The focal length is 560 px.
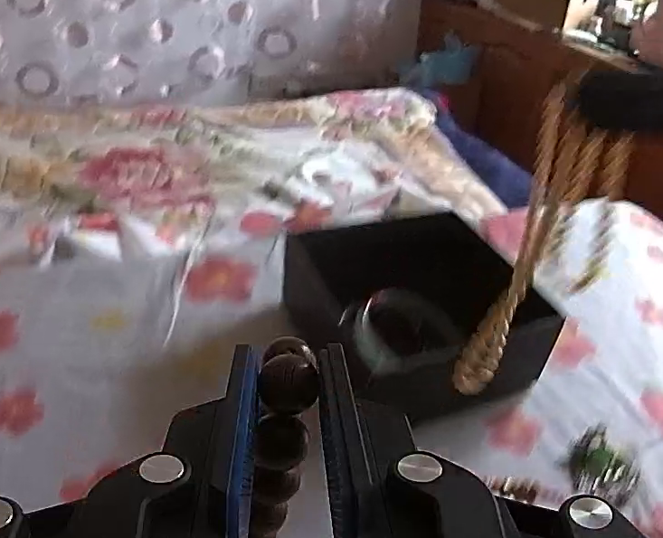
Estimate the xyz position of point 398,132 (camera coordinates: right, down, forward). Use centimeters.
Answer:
(16.9, -33.6, 134.7)

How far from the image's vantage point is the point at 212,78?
205.6 cm

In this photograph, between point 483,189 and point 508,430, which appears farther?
point 483,189

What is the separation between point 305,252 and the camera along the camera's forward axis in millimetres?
352

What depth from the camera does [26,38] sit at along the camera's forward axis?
5.423 ft

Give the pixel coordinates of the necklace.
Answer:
[517, 277]

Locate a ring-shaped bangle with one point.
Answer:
[400, 321]

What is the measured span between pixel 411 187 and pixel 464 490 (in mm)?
1094

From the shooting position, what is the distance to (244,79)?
2.110m

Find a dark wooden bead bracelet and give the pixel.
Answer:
(280, 458)

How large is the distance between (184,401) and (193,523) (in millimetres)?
240

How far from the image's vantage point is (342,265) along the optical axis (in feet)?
1.207

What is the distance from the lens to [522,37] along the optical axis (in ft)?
5.768

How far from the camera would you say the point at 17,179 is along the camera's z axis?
38.36 inches

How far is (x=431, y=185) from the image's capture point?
115.6cm

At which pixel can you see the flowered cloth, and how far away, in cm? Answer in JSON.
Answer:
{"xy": [108, 358], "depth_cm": 31.7}

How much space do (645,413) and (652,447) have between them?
2.9 cm

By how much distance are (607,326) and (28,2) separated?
199.6 centimetres

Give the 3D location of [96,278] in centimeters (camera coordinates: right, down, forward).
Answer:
(-16.9, 0.8, 37.7)

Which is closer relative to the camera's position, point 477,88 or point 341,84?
point 477,88

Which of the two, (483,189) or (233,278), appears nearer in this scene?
(233,278)
